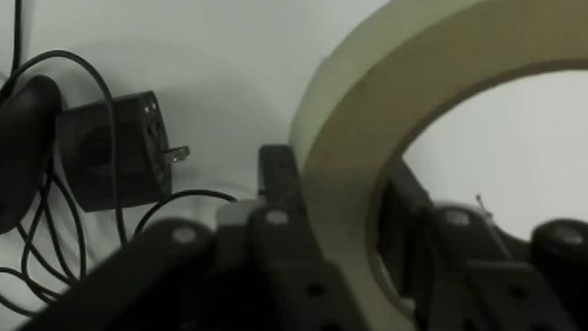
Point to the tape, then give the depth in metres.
[576, 20], 0.131 m
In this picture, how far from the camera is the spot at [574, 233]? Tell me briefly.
0.129 m.
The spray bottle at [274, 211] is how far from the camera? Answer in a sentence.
This photo doesn't show any spray bottle.
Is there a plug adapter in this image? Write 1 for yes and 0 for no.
1
